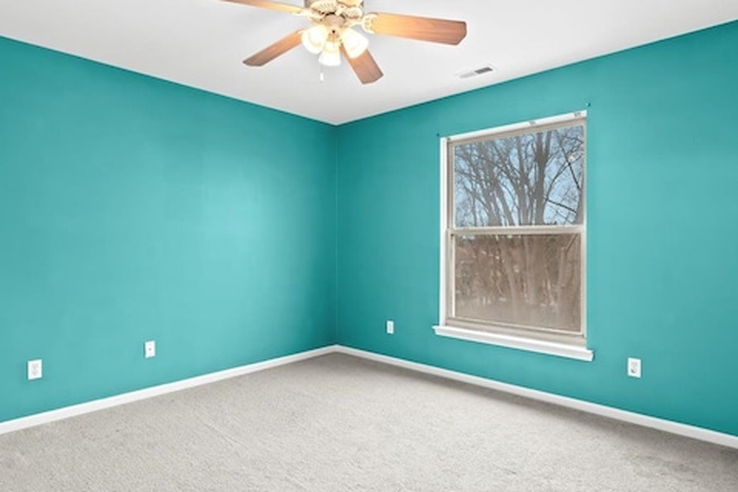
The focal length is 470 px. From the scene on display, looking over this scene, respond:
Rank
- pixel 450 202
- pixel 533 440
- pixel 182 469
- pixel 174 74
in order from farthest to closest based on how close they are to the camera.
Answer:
1. pixel 450 202
2. pixel 174 74
3. pixel 533 440
4. pixel 182 469

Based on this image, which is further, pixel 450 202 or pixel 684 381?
pixel 450 202

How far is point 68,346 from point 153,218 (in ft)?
3.58

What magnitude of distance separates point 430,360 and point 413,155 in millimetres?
1923

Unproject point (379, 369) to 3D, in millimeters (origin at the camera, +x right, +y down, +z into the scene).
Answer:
(98, 1160, 4454)

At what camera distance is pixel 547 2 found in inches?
102

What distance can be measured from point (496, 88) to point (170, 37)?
2.50 meters

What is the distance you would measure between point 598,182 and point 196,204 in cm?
315

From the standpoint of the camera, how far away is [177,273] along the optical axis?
3.85 meters

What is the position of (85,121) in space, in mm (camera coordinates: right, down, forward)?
(-2022, -891, 3299)

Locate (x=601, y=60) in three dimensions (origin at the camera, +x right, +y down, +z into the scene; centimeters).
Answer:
(163, -130, 334)

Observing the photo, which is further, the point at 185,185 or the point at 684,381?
the point at 185,185

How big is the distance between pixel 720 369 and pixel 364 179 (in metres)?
3.27

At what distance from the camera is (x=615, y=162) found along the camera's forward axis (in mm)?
3296

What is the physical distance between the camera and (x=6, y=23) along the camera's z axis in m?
2.75

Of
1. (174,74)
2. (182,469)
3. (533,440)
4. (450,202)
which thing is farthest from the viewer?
(450,202)

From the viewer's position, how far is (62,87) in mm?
3180

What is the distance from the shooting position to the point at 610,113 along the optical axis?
3.31 metres

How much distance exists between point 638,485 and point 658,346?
1055mm

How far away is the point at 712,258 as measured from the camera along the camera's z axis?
291 cm

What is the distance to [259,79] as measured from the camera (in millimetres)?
3724

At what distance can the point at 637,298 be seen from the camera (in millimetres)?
3203

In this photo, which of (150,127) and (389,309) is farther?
(389,309)
